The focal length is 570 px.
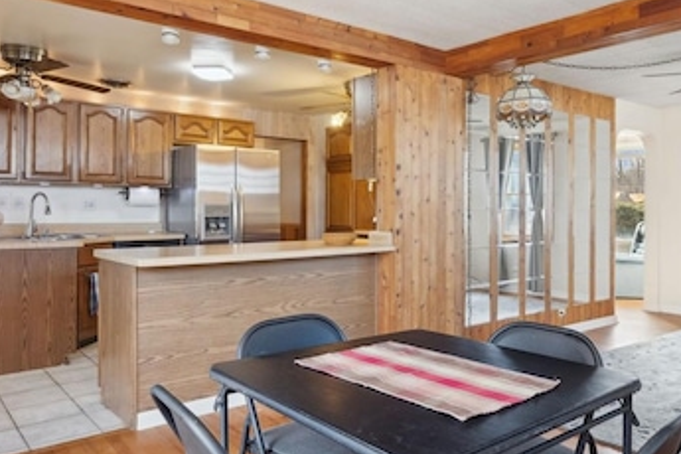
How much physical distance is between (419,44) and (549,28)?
96cm

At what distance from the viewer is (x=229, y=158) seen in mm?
6204

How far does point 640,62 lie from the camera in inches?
183

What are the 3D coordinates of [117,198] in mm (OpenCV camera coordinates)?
(-2378, -314, 6280)

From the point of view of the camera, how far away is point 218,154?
6.13 meters

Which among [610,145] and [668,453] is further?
[610,145]

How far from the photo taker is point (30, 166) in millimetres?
5363

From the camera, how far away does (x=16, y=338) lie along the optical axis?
439cm

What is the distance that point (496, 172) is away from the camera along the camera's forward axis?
506 centimetres

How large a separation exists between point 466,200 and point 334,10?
197cm

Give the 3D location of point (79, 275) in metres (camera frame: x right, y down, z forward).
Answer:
(-2.17, 0.40, 4.92)

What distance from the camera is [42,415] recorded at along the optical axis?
3.49 metres

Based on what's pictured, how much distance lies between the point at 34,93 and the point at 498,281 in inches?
161

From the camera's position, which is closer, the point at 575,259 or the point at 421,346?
the point at 421,346

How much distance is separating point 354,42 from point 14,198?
384cm

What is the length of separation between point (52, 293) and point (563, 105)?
193 inches

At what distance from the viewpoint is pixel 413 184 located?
4302mm

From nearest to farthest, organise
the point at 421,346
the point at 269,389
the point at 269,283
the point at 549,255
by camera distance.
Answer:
the point at 269,389, the point at 421,346, the point at 269,283, the point at 549,255

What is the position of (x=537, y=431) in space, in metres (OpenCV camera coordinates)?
(0.47, 0.48, 1.33)

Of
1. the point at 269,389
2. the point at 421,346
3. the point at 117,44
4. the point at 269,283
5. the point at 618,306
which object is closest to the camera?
the point at 269,389

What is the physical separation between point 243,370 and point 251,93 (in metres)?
4.71

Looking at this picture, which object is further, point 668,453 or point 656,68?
point 656,68

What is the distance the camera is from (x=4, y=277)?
4369 mm
